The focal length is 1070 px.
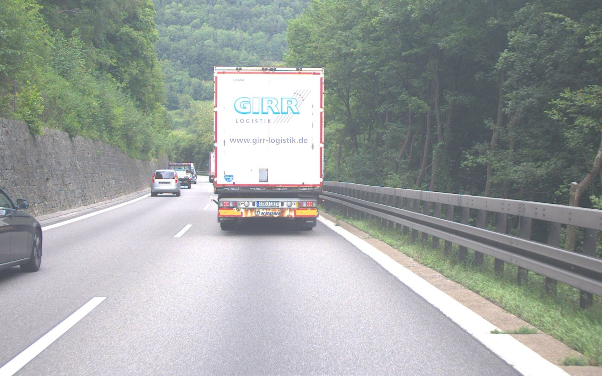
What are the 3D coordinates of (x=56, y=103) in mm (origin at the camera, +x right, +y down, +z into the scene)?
(-9101, -3021, 40402)

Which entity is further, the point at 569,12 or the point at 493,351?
the point at 569,12

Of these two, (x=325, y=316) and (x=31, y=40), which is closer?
(x=325, y=316)

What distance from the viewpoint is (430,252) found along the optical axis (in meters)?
20.1

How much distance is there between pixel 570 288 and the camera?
10.3 meters

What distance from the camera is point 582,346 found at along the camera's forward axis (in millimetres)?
9045

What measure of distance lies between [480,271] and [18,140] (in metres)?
19.5

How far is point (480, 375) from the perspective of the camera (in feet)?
27.0

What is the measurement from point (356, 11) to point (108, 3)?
757 inches

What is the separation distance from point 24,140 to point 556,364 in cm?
2672

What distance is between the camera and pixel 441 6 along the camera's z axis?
37.0m

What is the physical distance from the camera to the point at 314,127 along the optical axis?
24228 millimetres

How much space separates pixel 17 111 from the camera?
33.2 metres

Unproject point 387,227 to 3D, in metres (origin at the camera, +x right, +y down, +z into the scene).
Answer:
(2.35, 1.14, 28.51)

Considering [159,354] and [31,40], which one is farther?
[31,40]

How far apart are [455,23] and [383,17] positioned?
15.6 meters

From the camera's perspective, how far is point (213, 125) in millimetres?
24258

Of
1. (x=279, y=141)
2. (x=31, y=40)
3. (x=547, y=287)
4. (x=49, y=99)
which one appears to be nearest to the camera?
(x=547, y=287)

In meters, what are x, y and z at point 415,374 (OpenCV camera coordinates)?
(0.91, 1.47, 8.34)

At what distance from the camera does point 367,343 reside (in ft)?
32.1

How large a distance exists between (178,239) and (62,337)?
14880mm

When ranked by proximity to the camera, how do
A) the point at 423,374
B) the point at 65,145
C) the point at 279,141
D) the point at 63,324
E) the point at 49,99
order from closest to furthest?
the point at 423,374 → the point at 63,324 → the point at 279,141 → the point at 49,99 → the point at 65,145

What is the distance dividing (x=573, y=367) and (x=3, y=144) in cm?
2404
